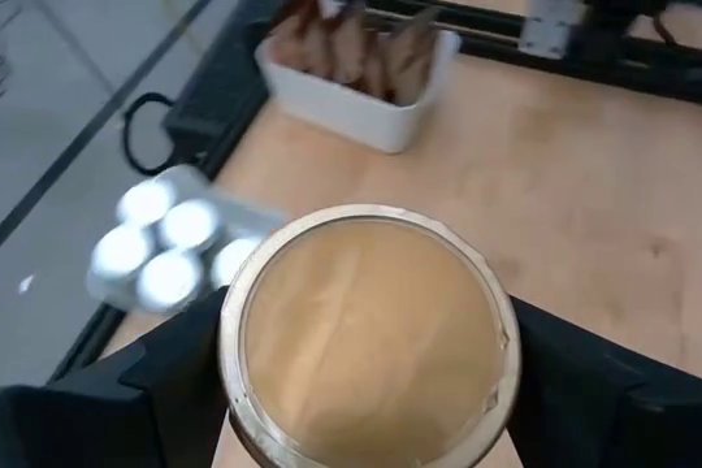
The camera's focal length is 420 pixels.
finger-to-round tan-topped tub seen at column 365, row 339 gap - 2.3 centimeters
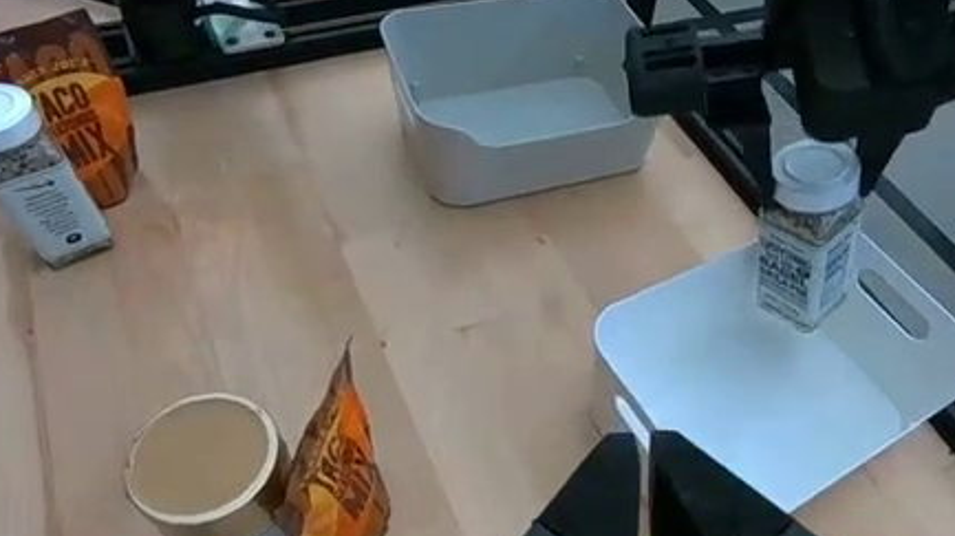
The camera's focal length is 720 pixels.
finger-to-white-capped jar gap - 30.2 centimeters
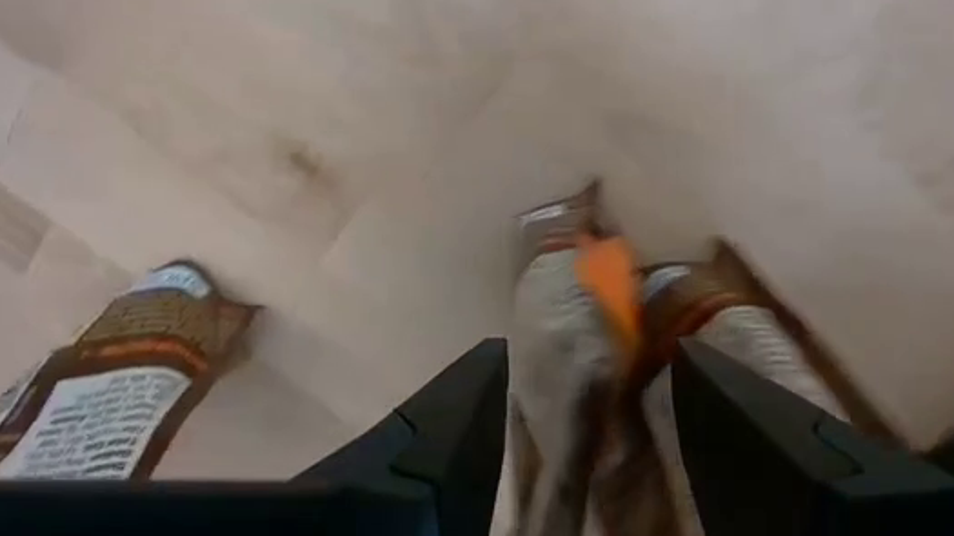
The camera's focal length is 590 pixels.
finger-to-brown pouch seen at column 575, row 337 gap - 1.2 centimeters
